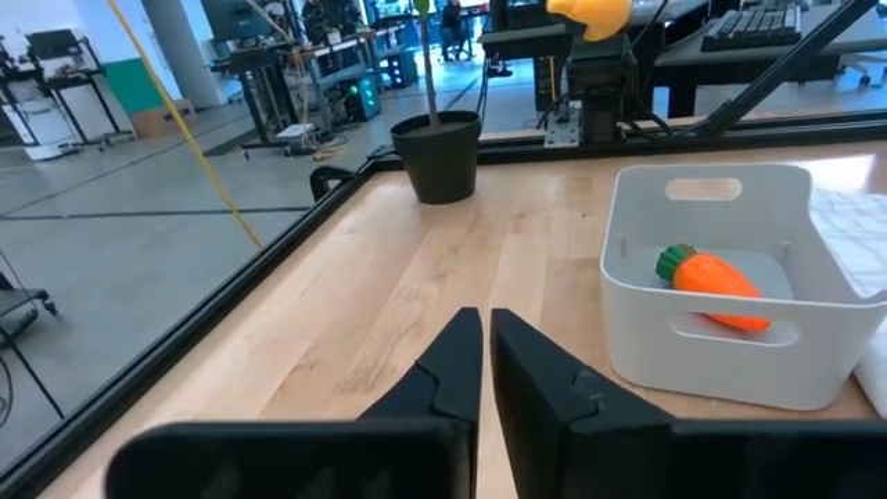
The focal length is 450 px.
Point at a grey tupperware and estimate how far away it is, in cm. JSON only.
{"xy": [783, 368], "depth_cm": 24.2}
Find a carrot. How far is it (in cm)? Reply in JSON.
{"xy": [695, 270], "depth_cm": 32.3}
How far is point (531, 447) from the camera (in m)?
0.074
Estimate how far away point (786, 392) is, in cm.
24.8
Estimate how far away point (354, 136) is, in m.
4.172
